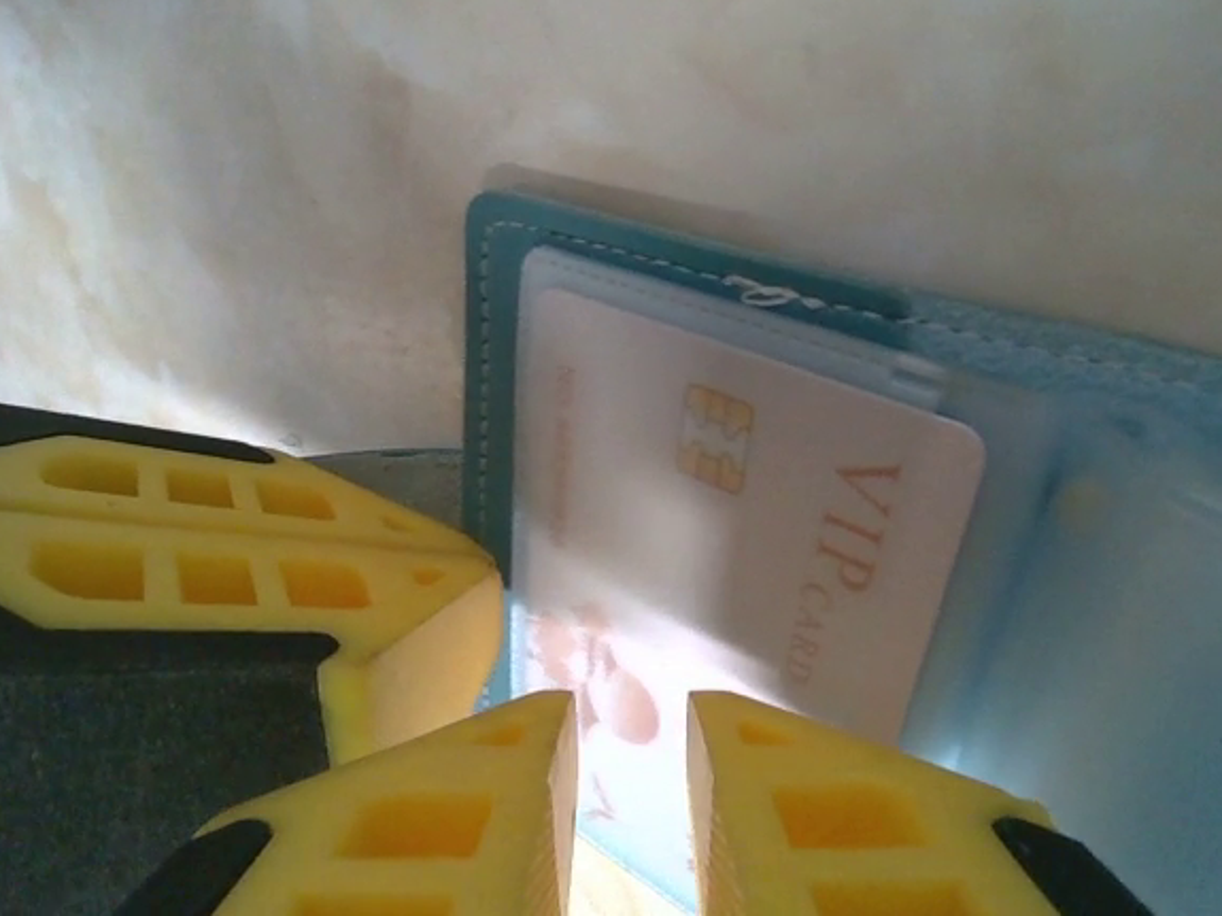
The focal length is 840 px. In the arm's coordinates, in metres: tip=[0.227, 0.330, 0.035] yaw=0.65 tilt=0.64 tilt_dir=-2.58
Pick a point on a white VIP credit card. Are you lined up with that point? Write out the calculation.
White VIP credit card: at (742, 521)
Going straight down, the gripper lands at: (703, 660)
Offset right in the image ≈ 0.005 m
Offset up in the image ≈ 0.021 m
Image right, in the arm's axes = (cos(yaw), sin(yaw)) = (cos(0.65), sin(0.65)) = (0.796, 0.605)
Image up, in the arm's axes = (-sin(yaw), cos(yaw)) = (-0.605, 0.796)
Move = offset right * image right + offset up * image up = 0.005 * (0.796, 0.605) + 0.021 * (-0.605, 0.796) = (-0.009, 0.020) m
Goal = tip + move = (0.227, 0.330) + (-0.009, 0.020) = (0.218, 0.350) m
Distance to move = sqrt((-0.009)^2 + 0.020^2) = 0.022 m
Lined up (within 0.02 m)? 0.022 >= 0.02, so no
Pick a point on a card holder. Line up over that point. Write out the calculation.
Card holder: at (1101, 655)
Going straight down, the gripper lands at: (703, 660)
Offset right in the image ≈ 0.042 m
Offset up in the image ≈ 0.020 m
Image right, in the arm's axes = (cos(yaw), sin(yaw)) = (cos(0.65), sin(0.65)) = (0.796, 0.605)
Image up, in the arm's axes = (-sin(yaw), cos(yaw)) = (-0.605, 0.796)
Move = offset right * image right + offset up * image up = 0.042 * (0.796, 0.605) + 0.020 * (-0.605, 0.796) = (0.021, 0.041) m
Goal = tip + move = (0.227, 0.330) + (0.021, 0.041) = (0.248, 0.371) m
Distance to move = sqrt(0.021^2 + 0.041^2) = 0.046 m
Lined up before moving (within 0.02 m)? 0.046 >= 0.02, so no
